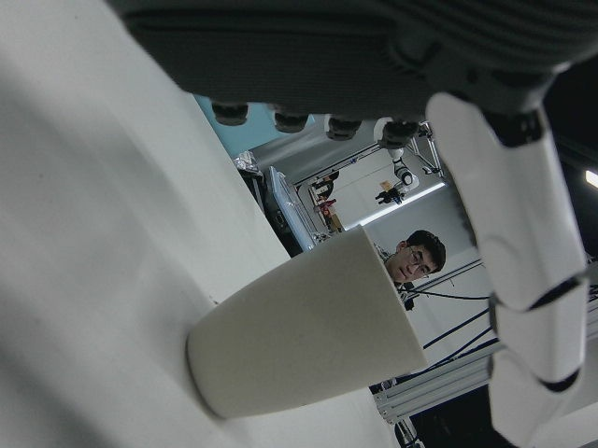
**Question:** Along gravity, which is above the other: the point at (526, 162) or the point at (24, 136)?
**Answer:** point at (526, 162)

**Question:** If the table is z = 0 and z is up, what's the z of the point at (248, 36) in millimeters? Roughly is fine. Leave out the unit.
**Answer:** 101

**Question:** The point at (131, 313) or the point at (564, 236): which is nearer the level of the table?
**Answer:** point at (131, 313)

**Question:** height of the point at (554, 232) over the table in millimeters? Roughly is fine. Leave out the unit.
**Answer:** 134

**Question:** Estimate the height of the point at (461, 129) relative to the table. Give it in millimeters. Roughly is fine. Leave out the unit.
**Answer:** 127

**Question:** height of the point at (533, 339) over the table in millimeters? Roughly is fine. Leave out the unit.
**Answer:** 125

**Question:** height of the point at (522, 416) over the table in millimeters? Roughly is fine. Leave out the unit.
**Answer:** 119

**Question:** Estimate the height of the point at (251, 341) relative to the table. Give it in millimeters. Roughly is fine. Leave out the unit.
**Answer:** 38

